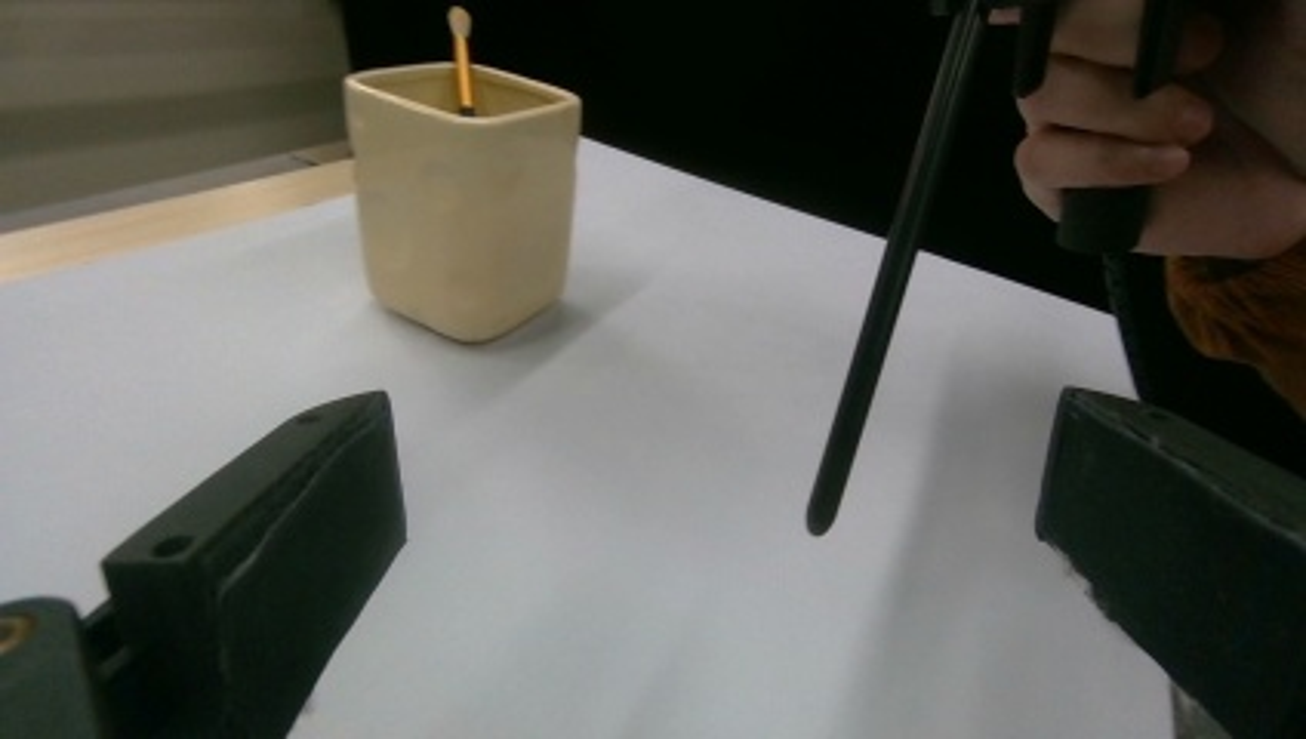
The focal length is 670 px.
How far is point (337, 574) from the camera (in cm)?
7.5
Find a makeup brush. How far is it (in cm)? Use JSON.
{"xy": [463, 96], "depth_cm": 32.4}
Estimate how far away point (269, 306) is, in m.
0.326
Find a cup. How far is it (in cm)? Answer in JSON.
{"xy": [463, 177], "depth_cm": 27.1}
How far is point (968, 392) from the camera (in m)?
0.357
